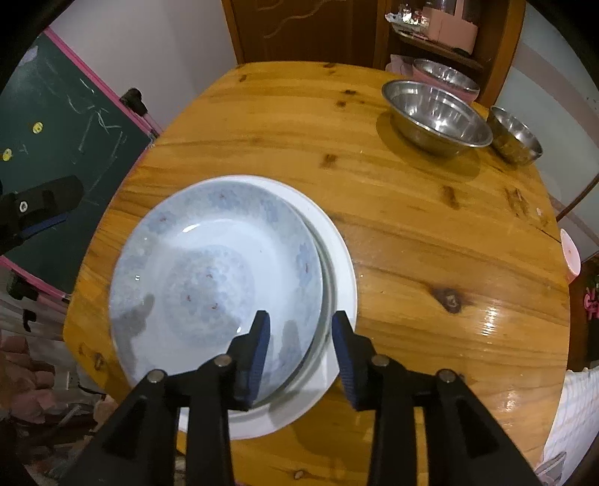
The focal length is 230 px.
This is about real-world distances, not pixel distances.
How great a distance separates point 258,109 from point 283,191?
0.625ft

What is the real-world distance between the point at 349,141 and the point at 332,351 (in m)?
0.221

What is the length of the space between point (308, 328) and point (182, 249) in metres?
0.128

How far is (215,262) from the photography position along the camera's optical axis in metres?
0.174

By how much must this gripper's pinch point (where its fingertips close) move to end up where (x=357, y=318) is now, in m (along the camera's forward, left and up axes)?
(0.034, -0.042, -0.009)

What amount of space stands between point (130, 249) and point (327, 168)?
8.19 inches

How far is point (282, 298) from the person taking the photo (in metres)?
0.159

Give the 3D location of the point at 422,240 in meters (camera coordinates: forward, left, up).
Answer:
(0.183, -0.109, 0.015)

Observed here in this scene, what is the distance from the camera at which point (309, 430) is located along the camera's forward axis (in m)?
0.132

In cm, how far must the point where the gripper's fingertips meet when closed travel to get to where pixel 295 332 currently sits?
1.5

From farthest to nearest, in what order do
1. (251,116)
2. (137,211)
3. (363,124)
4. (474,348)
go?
(251,116)
(363,124)
(137,211)
(474,348)

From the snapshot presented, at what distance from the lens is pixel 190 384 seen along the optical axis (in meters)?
0.069

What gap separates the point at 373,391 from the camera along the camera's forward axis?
0.224 ft

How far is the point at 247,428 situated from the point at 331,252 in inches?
5.52

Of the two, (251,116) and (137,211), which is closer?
(137,211)

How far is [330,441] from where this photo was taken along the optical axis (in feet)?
0.417

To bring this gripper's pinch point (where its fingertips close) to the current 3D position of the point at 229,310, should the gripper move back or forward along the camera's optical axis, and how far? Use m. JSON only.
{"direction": "forward", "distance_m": 0.029}

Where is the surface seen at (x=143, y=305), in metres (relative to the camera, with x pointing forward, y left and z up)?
(0.159, 0.134, -0.042)

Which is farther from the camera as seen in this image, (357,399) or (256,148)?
(256,148)

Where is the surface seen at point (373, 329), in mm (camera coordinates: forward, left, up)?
(159, -55, -54)

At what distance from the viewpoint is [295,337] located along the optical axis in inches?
5.39

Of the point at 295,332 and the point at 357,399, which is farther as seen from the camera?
the point at 295,332

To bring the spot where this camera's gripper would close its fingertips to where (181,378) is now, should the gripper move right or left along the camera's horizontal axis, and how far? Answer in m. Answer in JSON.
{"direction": "left", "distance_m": 0.047}

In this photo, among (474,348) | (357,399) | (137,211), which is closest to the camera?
(357,399)

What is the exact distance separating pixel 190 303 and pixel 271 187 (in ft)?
0.390

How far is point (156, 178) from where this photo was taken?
0.802ft

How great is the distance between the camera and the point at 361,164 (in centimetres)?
22.1
